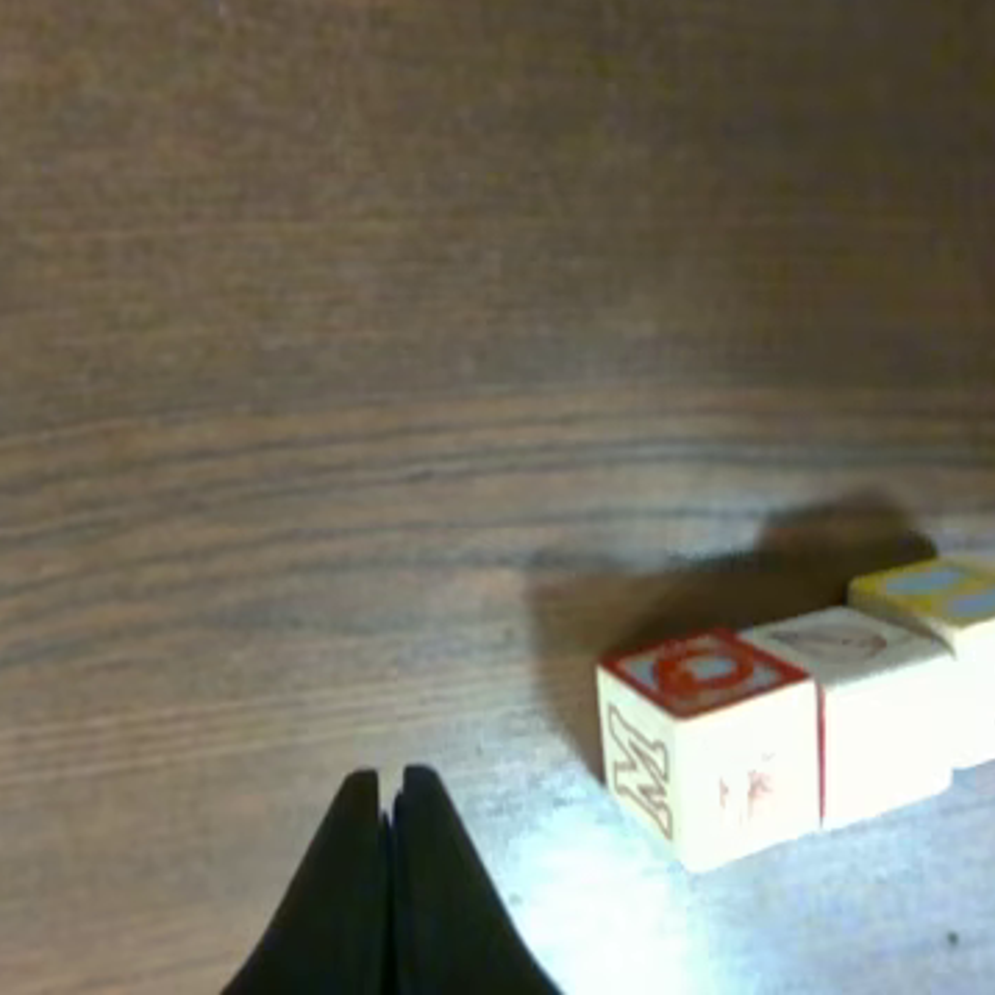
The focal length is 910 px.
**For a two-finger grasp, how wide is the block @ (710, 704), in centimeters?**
I'd put it at 4.0cm.

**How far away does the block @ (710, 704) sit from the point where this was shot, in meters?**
The block @ (710, 704) sits about 0.162m away.

